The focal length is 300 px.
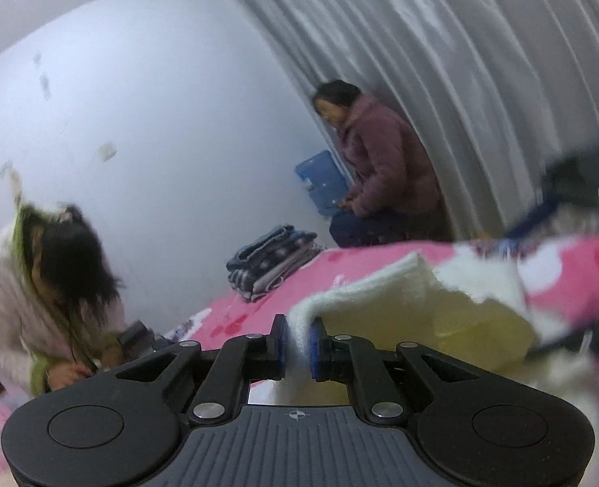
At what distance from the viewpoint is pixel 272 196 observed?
5.976ft

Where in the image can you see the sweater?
(418, 310)

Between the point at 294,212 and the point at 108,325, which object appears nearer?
the point at 108,325

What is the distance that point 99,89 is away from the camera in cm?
134.8

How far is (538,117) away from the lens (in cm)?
76.1

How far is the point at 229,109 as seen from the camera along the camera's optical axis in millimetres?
1690

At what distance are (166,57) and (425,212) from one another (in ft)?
5.717

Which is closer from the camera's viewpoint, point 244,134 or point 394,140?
point 394,140

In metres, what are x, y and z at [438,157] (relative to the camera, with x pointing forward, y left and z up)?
(1.286, -0.650, 0.404)

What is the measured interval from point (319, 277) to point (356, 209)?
63.7 centimetres

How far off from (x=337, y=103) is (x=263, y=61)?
2.883 feet

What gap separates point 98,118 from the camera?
136.2cm

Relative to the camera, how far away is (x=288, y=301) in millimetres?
739

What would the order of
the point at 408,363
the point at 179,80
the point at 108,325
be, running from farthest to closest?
the point at 179,80
the point at 108,325
the point at 408,363

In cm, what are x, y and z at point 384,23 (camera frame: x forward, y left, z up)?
(103.7, -37.1, 96.4)

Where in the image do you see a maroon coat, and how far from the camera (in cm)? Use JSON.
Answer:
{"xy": [378, 157], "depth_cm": 119.0}

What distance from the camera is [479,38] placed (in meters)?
0.762

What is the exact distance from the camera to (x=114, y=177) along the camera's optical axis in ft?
4.655

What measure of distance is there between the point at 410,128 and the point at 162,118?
1333 millimetres
